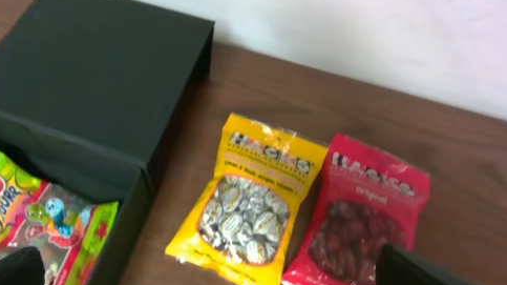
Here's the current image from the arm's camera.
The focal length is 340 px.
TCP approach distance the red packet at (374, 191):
22.1 centimetres
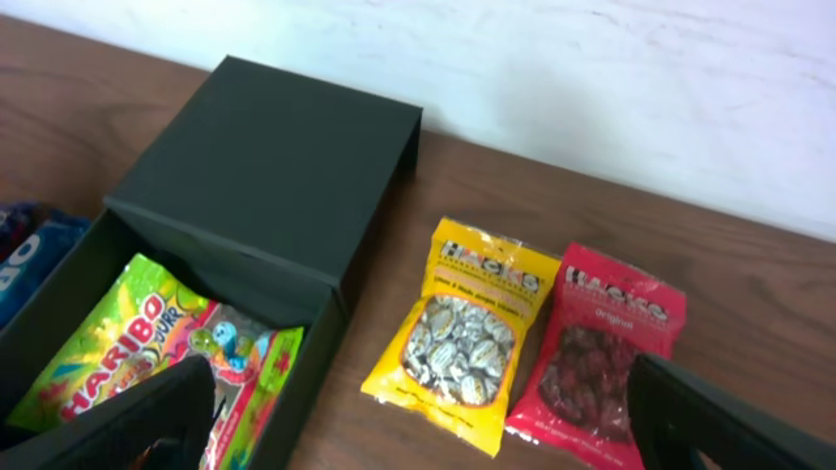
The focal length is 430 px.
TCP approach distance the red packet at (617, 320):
21.1 centimetres
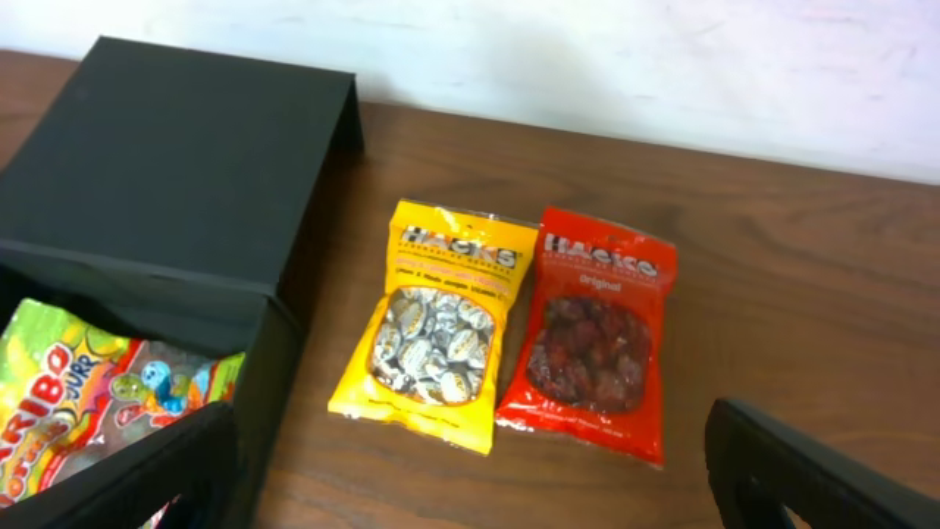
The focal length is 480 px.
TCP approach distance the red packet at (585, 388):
18.5 centimetres
